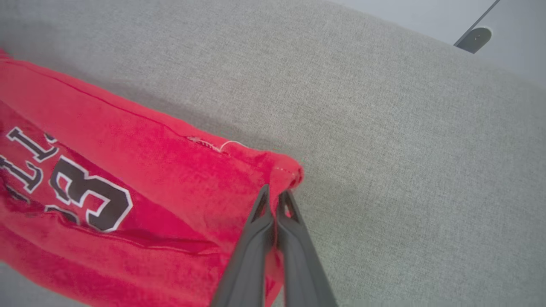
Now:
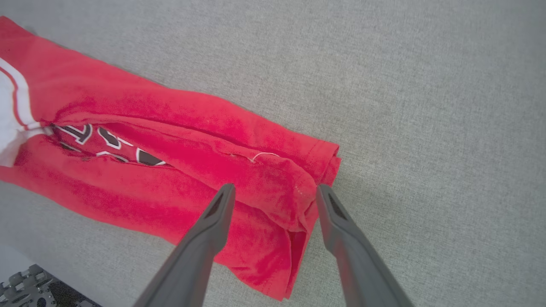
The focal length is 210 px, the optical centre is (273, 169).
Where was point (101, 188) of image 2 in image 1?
[45, 249]
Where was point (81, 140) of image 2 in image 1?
[29, 188]
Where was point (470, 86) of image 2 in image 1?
[436, 168]
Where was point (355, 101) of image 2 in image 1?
[323, 176]
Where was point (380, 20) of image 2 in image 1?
[356, 90]
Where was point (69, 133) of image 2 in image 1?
[18, 178]
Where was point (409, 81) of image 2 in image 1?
[378, 159]
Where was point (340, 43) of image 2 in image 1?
[314, 112]
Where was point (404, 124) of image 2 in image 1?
[369, 204]
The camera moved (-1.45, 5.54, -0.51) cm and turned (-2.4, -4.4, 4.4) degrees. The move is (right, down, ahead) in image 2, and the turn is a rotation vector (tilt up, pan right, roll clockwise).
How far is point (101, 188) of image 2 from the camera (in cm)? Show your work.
Same point in image 1: (45, 249)
Lens distortion: too large to triangulate
Estimated depth ~ 18.4 cm
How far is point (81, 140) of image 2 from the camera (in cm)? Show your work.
Same point in image 1: (29, 188)
Lens distortion: too large to triangulate
Estimated depth ~ 20.5 cm
